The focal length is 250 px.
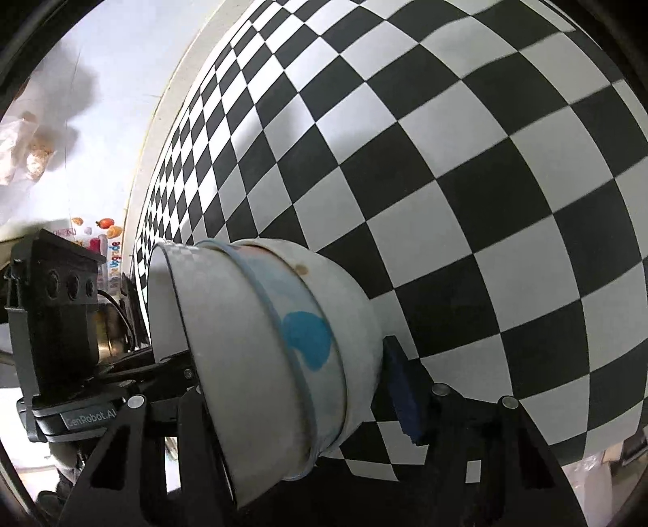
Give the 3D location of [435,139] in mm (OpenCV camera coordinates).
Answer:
(45, -56, 81)

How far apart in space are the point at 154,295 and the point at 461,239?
183mm

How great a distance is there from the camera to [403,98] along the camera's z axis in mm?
86

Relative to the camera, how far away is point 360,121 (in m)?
0.10

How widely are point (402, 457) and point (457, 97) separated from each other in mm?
184

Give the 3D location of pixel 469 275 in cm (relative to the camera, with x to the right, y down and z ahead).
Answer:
(5.5, -0.1, 8.2)

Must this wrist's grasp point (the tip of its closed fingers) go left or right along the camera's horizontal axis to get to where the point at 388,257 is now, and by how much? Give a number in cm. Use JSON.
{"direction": "right", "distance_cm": 2.7}

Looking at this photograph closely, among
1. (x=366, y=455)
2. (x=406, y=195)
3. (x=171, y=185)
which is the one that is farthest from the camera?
(x=171, y=185)

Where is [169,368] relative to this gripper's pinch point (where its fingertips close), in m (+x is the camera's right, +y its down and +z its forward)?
(-0.103, 0.024, 0.001)

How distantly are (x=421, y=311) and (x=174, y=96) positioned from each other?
0.43 m

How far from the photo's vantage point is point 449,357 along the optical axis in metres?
0.09

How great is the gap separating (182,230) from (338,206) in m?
0.24

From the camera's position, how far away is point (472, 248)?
8.0 cm

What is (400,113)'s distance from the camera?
0.09m

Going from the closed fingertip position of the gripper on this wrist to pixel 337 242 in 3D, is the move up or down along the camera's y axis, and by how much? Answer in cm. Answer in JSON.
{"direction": "up", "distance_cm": 5.4}

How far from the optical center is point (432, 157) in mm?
84

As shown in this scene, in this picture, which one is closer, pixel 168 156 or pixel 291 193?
pixel 291 193

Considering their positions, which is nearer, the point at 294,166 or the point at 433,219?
the point at 433,219

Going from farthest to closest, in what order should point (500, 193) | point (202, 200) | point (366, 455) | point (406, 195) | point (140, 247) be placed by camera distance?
point (140, 247), point (202, 200), point (366, 455), point (406, 195), point (500, 193)

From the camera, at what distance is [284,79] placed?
0.430 ft

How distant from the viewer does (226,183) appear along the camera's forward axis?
0.18 m

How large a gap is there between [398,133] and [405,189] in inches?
1.06

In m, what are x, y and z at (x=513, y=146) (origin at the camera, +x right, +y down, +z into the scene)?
(0.071, -0.049, 0.062)

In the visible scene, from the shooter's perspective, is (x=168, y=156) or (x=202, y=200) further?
(x=168, y=156)

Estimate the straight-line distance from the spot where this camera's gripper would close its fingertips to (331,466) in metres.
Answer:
0.11

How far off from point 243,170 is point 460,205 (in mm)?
152

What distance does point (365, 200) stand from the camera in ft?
0.35
